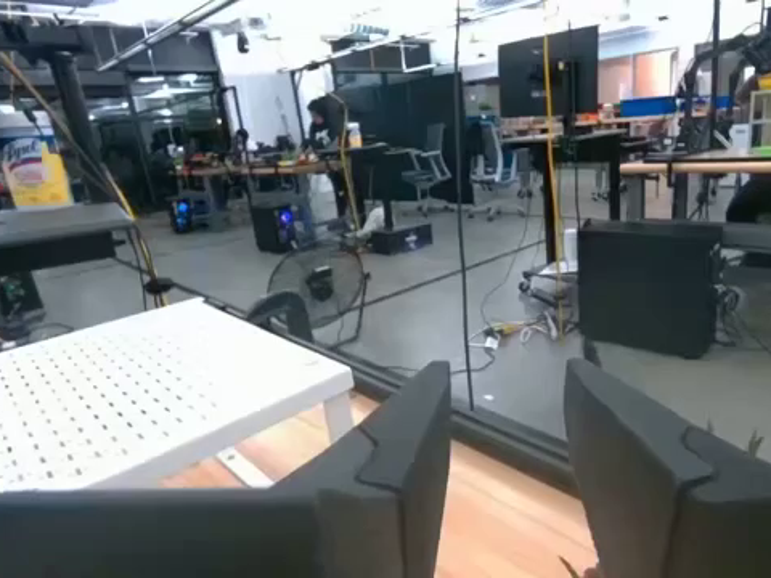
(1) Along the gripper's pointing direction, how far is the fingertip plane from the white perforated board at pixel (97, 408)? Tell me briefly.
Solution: Approx. 12.3 cm.
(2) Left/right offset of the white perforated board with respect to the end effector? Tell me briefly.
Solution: Should be 19.2 cm left.
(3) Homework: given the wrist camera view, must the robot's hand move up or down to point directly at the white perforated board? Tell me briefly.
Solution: Looks like down.
